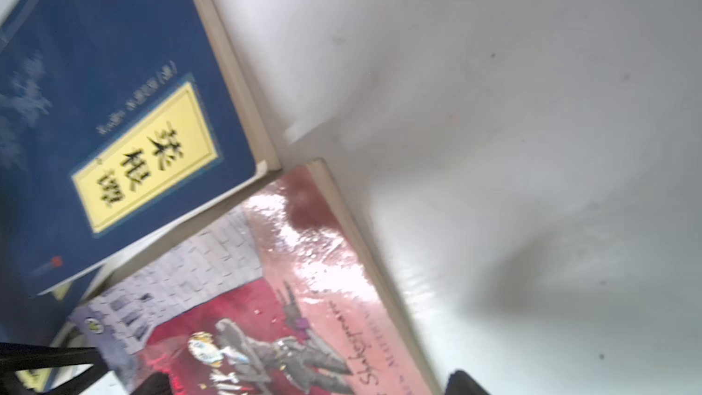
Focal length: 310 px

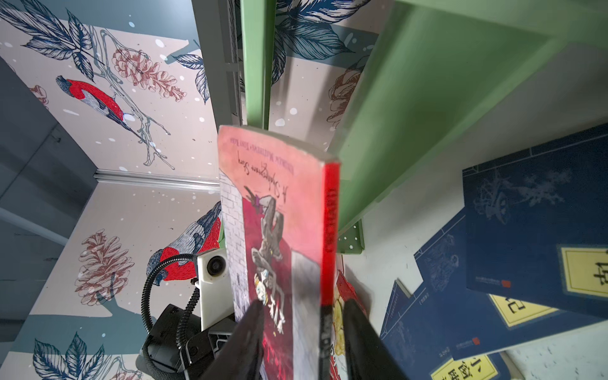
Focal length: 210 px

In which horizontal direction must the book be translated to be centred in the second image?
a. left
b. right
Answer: a.
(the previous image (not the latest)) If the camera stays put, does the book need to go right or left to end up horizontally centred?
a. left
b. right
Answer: b.
